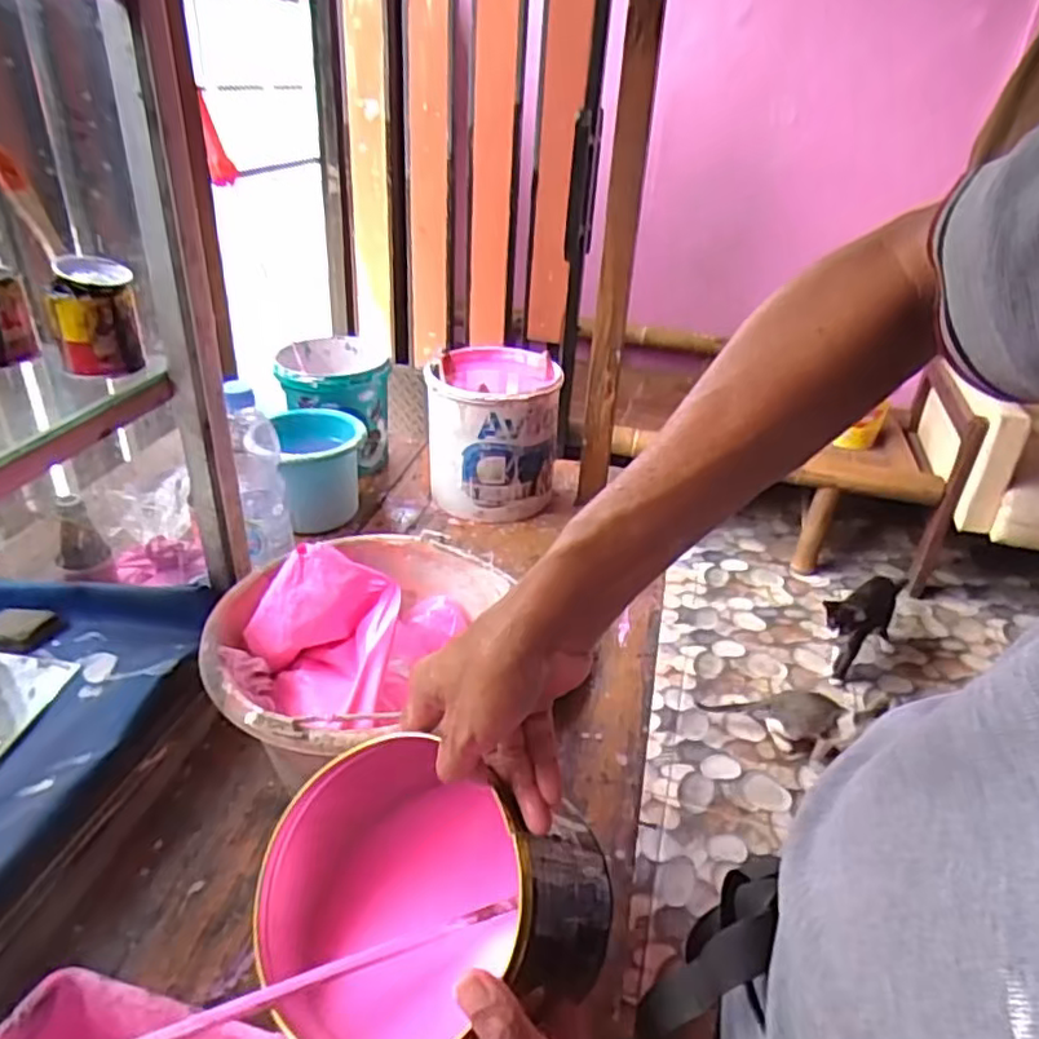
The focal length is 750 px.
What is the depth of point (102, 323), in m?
0.54
